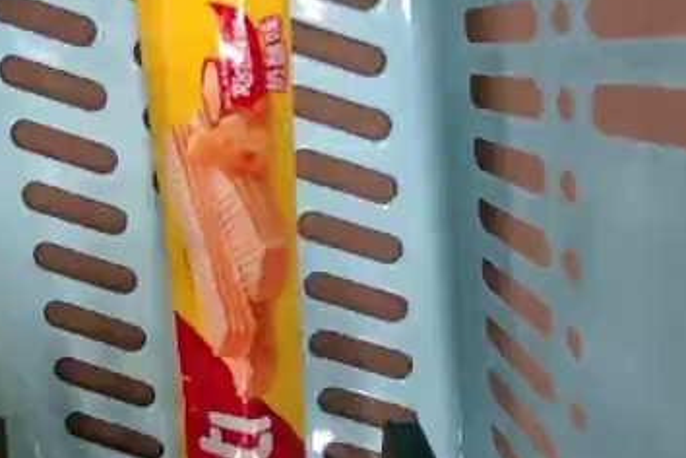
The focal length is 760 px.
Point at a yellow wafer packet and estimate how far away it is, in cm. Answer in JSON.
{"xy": [225, 305], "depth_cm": 16.2}
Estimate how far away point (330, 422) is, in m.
0.276
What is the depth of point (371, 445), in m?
0.278
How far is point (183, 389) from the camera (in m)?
0.173
